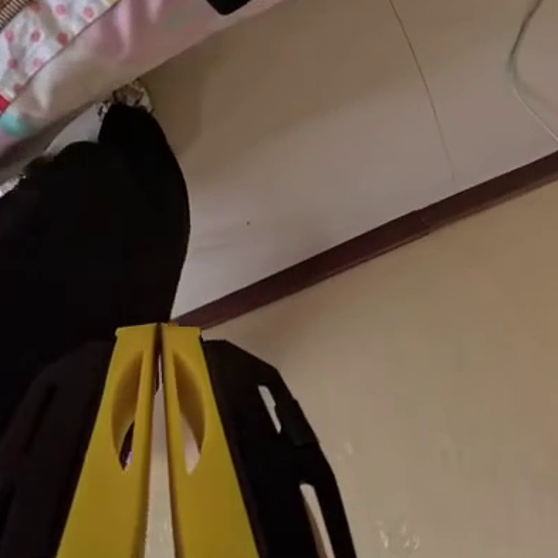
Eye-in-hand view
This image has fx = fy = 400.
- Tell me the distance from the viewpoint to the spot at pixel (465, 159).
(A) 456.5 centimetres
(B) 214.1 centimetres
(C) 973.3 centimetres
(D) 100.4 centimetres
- D
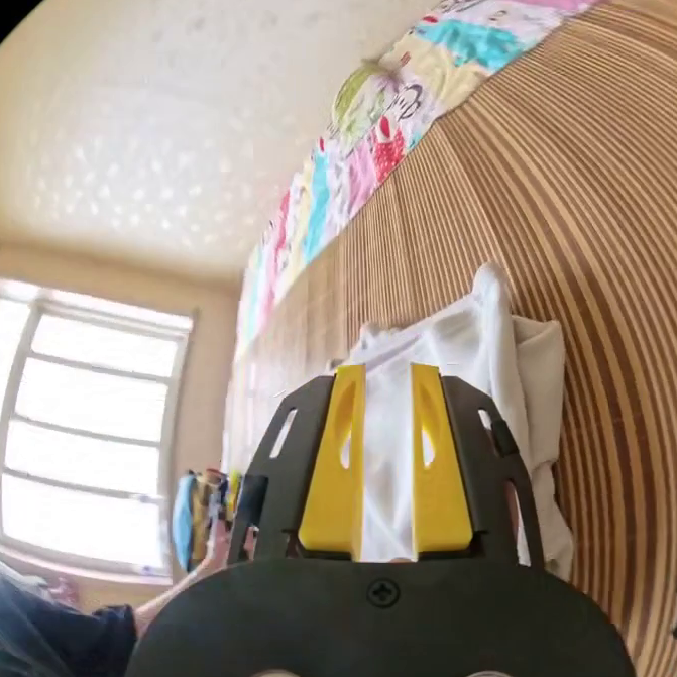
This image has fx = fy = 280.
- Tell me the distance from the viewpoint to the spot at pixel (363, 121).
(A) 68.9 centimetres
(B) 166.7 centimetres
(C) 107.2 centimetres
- A
